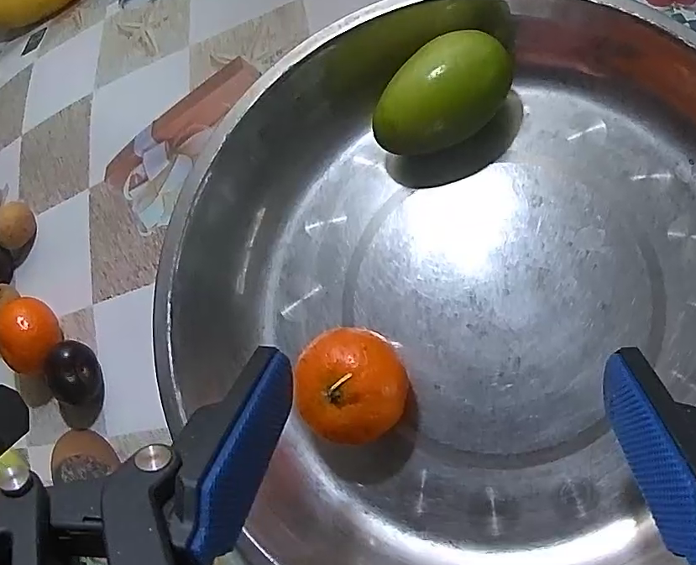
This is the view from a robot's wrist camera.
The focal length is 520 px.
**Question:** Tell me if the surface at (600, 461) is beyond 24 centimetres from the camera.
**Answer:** No

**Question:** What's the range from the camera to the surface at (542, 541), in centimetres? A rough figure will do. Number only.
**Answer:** 15

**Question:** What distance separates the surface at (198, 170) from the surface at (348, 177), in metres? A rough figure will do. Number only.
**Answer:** 0.06

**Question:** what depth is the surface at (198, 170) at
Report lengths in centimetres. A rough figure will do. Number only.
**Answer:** 18

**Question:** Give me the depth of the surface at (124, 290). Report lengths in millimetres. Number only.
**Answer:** 223

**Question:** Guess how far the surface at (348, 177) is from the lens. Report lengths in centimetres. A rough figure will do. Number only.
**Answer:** 20

